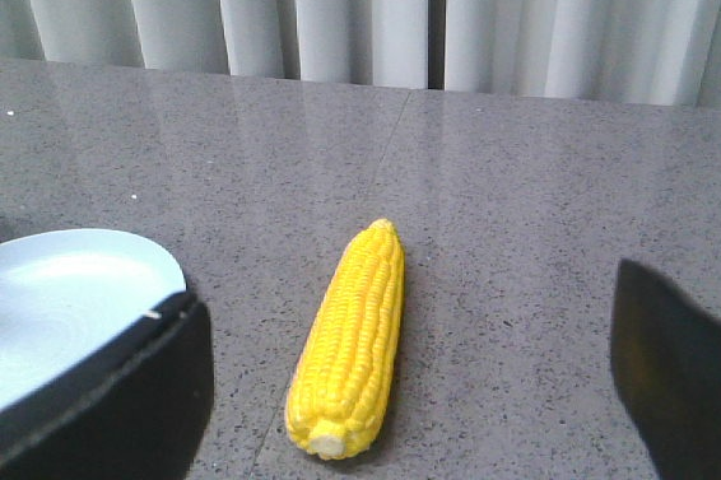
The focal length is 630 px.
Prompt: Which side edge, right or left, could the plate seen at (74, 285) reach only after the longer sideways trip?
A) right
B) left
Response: A) right

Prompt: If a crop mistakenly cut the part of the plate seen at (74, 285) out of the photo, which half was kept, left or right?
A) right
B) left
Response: A) right

